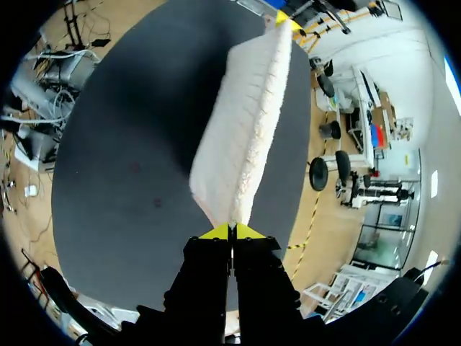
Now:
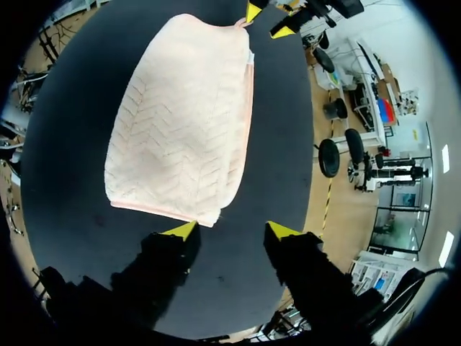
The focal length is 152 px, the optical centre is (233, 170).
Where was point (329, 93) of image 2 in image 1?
[326, 114]
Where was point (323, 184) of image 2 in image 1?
[311, 197]
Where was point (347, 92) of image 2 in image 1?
[344, 115]
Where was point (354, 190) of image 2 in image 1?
[340, 206]
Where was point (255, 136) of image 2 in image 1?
[270, 156]
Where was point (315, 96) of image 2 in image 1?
[313, 115]
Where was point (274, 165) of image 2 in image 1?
[279, 176]
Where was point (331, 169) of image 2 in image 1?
[319, 184]
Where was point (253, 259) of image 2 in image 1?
hidden
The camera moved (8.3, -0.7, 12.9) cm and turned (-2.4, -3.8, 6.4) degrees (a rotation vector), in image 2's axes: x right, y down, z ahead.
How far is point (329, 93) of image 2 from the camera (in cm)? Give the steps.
Same point in image 1: (326, 114)
Lens distortion: too large to triangulate
Estimated depth ≈ 168.6 cm
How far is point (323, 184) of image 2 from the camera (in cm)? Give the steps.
Same point in image 1: (311, 197)
Lens distortion: too large to triangulate
Estimated depth ≈ 152.6 cm
